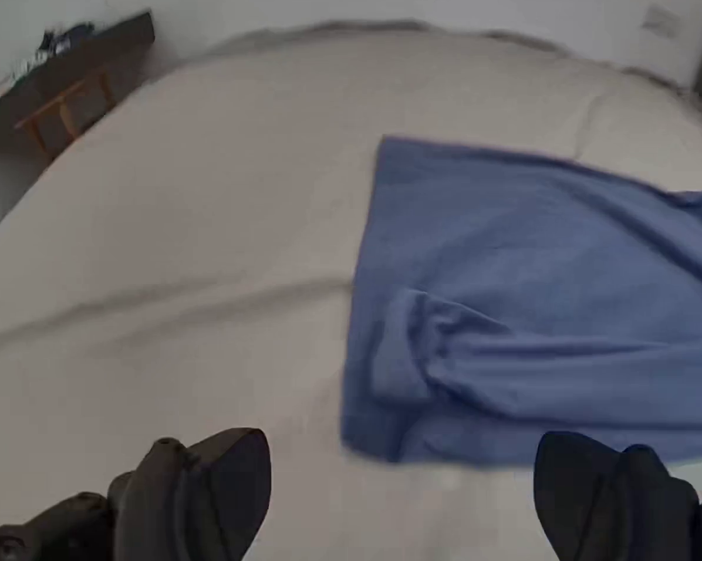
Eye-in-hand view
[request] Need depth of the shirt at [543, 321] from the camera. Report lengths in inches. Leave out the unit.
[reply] 8.3
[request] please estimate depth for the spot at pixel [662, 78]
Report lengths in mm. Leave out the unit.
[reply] 738
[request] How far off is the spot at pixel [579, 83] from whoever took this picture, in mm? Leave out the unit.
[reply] 550
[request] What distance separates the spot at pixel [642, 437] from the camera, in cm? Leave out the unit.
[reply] 14.3
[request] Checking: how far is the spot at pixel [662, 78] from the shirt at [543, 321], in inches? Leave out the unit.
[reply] 56.7
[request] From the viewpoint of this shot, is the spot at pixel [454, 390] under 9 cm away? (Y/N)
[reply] N
